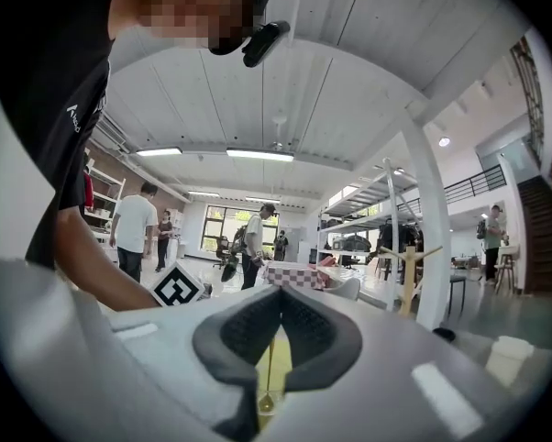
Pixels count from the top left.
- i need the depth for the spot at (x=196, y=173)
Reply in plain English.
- The estimated depth of the spot at (x=196, y=173) from the camera is 427 cm.
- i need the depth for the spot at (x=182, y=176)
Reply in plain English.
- The estimated depth of the spot at (x=182, y=176) from the camera is 452 cm.
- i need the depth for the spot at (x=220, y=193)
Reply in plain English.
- The estimated depth of the spot at (x=220, y=193) from the camera is 562 cm.
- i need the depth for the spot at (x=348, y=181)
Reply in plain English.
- The estimated depth of the spot at (x=348, y=181) from the camera is 327 cm.
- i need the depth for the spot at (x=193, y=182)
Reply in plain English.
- The estimated depth of the spot at (x=193, y=182) from the camera is 477 cm.
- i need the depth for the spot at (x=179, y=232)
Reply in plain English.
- The estimated depth of the spot at (x=179, y=232) from the camera is 565 cm.
